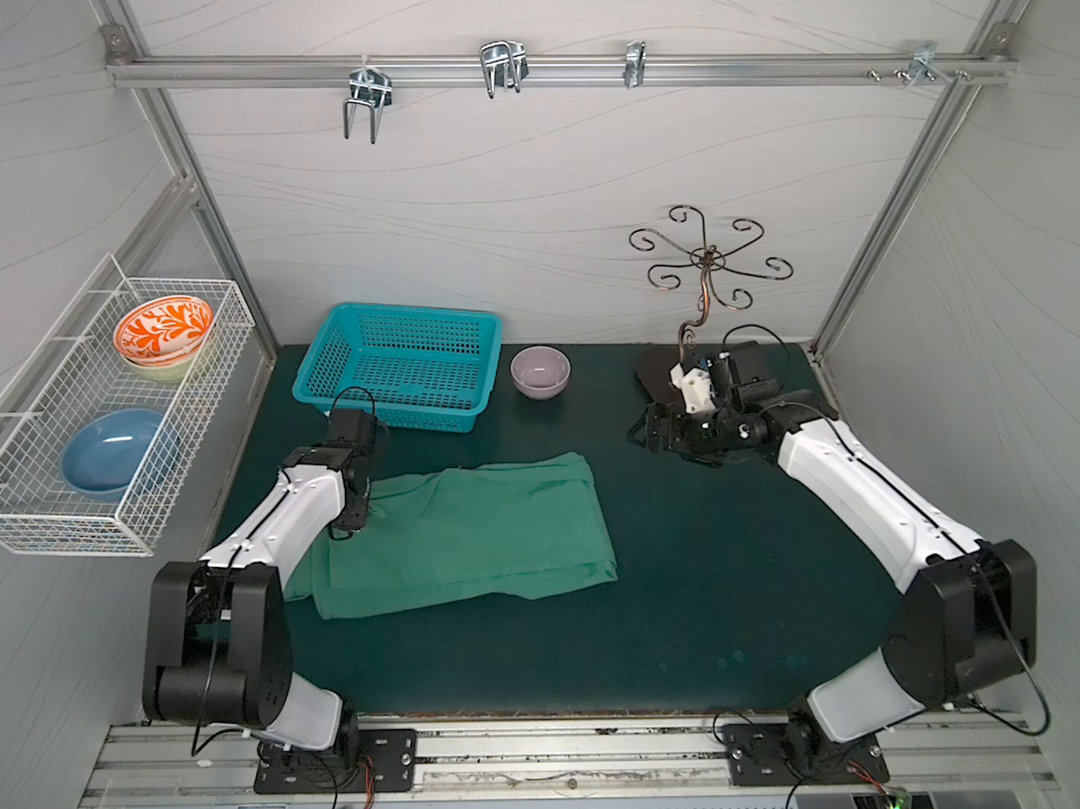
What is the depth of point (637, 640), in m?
0.861
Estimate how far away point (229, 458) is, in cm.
110.8
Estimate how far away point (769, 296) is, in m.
1.165
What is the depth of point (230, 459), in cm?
110.9
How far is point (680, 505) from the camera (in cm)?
98.8
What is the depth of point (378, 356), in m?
1.214
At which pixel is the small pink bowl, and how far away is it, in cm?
(540, 372), 114.5 cm
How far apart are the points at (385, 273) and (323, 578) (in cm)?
57.0
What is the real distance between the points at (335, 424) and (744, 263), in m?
0.665
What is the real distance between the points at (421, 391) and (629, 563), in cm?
52.0
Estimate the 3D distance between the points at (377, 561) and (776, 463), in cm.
57.3
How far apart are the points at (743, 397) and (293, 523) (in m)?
0.495
